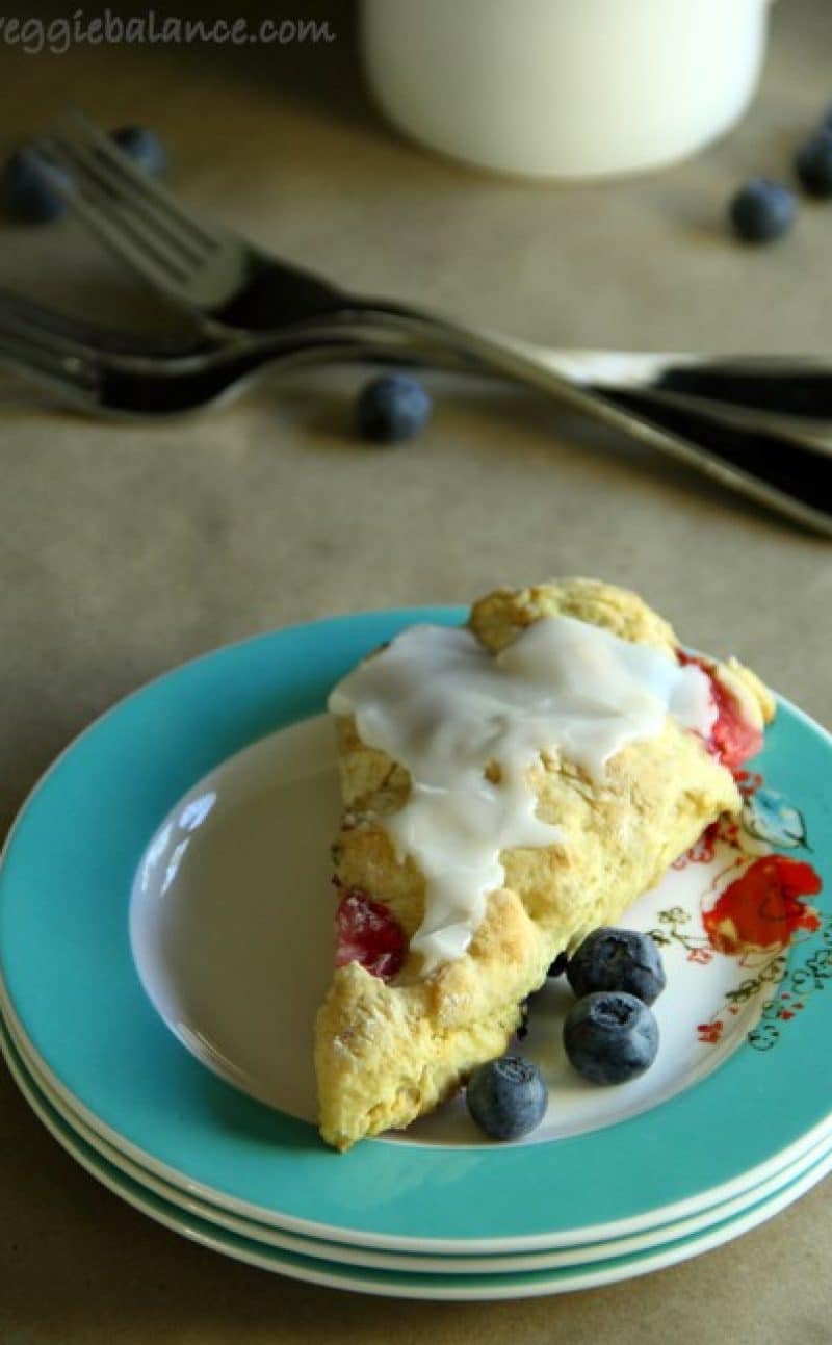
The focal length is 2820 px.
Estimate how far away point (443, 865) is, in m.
0.401
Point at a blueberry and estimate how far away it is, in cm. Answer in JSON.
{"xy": [611, 1037], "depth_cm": 38.7}
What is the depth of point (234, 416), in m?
0.587
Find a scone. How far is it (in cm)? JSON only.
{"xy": [504, 825], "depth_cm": 40.8}
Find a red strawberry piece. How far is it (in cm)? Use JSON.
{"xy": [726, 721], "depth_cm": 44.3}
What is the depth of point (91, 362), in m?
0.579
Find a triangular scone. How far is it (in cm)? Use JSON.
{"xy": [537, 895], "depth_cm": 40.4}
